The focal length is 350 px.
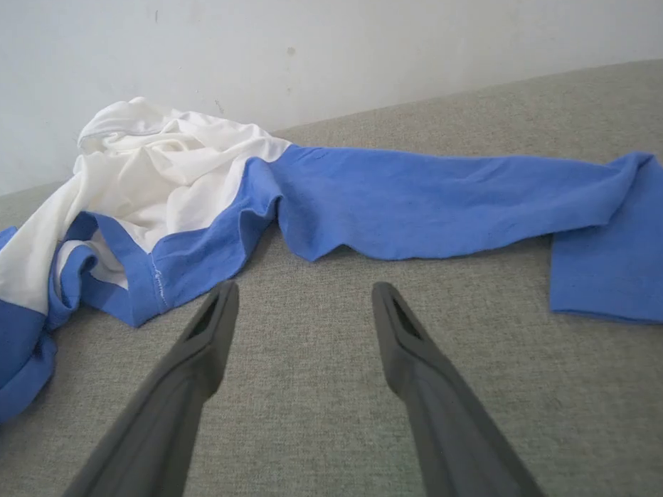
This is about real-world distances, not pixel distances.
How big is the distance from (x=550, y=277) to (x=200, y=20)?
1.521 ft

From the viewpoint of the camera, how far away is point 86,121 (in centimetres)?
51.9

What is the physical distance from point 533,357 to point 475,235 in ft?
0.223

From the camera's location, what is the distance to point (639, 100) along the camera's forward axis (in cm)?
28.8

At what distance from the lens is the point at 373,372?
16.7 cm

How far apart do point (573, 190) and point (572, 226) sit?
0.105 feet

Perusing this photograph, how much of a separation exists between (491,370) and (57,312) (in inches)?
9.65

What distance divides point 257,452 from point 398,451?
6.1 cm

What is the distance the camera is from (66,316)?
0.687ft

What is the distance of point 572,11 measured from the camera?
0.401 metres

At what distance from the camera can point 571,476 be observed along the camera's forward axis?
132 millimetres

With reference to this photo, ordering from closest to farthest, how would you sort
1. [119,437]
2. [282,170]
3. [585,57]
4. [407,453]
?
[119,437]
[407,453]
[282,170]
[585,57]

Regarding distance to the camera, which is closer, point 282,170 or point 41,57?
point 282,170

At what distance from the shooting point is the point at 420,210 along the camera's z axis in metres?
0.222

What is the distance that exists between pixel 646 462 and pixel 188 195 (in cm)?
28.5

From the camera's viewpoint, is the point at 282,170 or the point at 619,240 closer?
the point at 619,240

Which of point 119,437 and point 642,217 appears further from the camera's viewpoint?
point 642,217

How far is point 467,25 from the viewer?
0.417 metres

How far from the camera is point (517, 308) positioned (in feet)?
0.577

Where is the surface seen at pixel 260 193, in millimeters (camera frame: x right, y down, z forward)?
(-49, -37, 234)

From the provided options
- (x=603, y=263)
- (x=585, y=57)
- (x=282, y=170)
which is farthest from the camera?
(x=585, y=57)

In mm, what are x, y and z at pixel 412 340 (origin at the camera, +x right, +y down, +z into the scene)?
(19, 22, 88)

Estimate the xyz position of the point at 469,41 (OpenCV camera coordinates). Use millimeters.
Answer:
(164, -248, 429)
